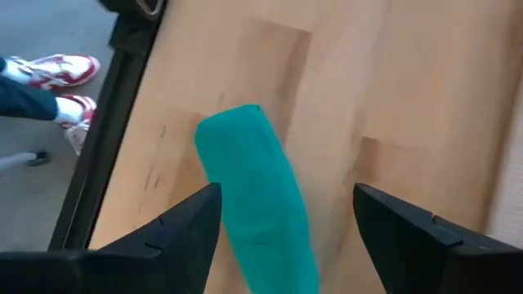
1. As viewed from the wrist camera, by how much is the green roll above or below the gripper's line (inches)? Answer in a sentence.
Nudge it 0.2 inches up.
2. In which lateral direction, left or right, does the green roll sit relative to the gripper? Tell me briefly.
Confirmed: left.
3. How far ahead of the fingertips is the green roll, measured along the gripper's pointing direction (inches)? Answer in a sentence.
That'd be 1.4 inches.
